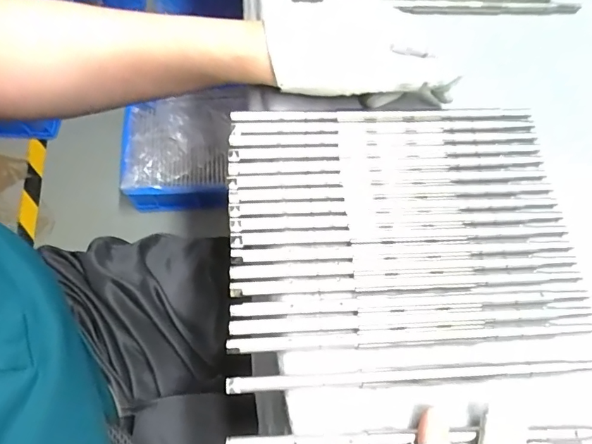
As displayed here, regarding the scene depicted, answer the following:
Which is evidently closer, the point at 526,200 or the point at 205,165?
the point at 526,200

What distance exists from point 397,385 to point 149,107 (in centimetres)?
92.0

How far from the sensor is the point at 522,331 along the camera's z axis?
27.1 centimetres

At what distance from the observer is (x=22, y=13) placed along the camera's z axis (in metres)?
0.282

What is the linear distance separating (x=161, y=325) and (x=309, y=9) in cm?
37.9

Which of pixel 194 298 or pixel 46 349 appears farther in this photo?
pixel 194 298

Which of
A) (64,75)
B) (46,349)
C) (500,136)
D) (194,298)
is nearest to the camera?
(46,349)

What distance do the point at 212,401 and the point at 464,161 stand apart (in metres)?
0.318

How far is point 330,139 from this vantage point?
314mm

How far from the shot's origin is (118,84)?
0.303 meters

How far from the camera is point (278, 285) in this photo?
27.0 cm

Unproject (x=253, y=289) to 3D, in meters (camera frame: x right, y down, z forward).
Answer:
(-0.025, 0.039, 0.268)

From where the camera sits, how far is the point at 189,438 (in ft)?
1.331

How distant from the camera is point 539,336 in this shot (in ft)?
0.887

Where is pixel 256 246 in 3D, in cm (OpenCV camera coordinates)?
(-2.4, 1.5, 27.9)

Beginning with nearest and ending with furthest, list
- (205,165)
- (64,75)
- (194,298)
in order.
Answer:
(64,75) < (194,298) < (205,165)

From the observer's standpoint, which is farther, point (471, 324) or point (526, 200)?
point (526, 200)

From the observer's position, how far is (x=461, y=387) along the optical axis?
10.02 inches

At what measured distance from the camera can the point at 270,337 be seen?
0.841 feet

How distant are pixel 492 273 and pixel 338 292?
9.6 centimetres

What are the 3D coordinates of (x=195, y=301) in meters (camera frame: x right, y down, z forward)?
(-0.101, 0.080, 0.460)

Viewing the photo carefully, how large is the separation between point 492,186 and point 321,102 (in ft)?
0.420

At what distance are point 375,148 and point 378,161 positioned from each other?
0.010m
